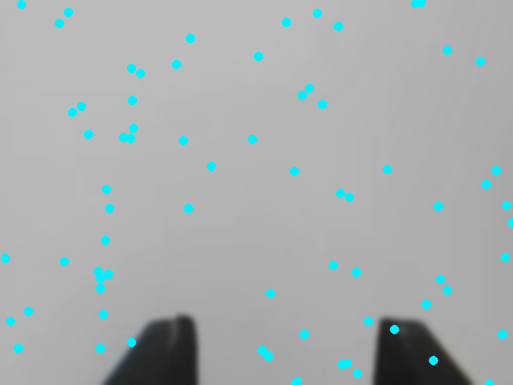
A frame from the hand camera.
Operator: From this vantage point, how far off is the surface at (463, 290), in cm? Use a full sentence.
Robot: The surface at (463, 290) sits 33.9 cm from the camera.
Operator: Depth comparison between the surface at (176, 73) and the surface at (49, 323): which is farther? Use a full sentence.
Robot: Of the surface at (176, 73) and the surface at (49, 323), the more distant from the viewpoint is the surface at (176, 73).
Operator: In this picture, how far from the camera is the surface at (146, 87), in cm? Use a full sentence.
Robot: The surface at (146, 87) appears at a camera distance of 40.5 cm.
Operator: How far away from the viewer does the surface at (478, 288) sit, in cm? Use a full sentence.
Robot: In this image, the depth of the surface at (478, 288) is roughly 33.9 cm.
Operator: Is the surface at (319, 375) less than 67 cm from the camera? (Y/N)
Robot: Y
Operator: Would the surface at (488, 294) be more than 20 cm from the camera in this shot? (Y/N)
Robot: Y
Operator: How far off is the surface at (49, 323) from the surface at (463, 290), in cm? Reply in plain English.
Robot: Straight-line distance, the surface at (463, 290) to the surface at (49, 323): 14.4 cm.
